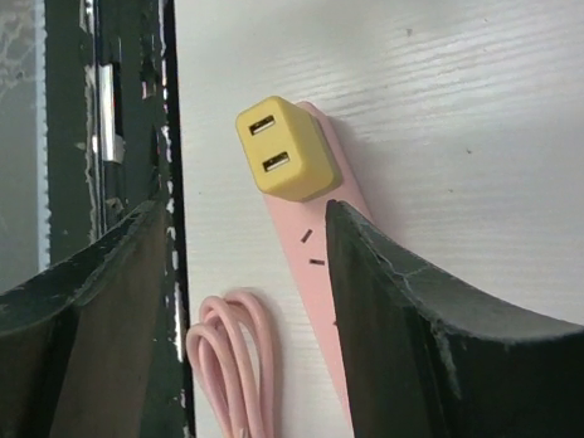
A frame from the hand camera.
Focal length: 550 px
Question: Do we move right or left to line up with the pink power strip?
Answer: right

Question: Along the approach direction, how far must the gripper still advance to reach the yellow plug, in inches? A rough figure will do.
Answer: approx. 3 in

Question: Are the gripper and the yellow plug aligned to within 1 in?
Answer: no

